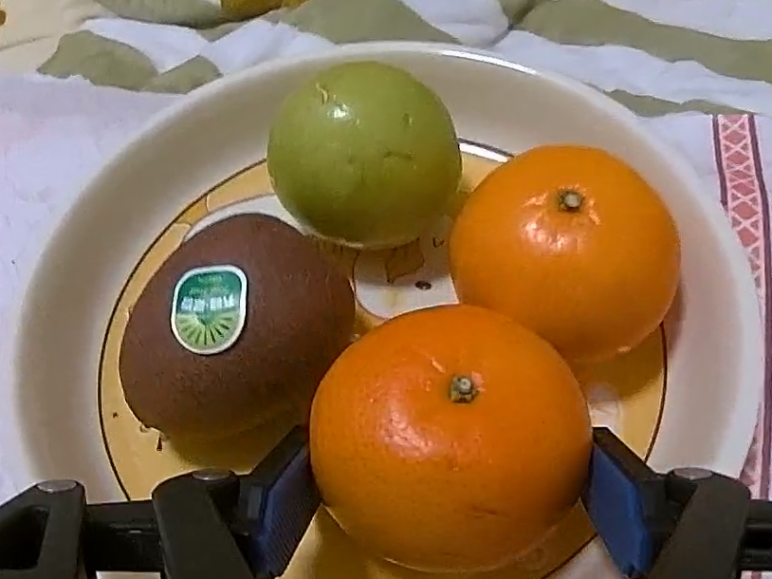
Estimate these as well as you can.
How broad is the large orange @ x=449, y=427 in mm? 50 millimeters
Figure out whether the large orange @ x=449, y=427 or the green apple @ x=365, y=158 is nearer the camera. the large orange
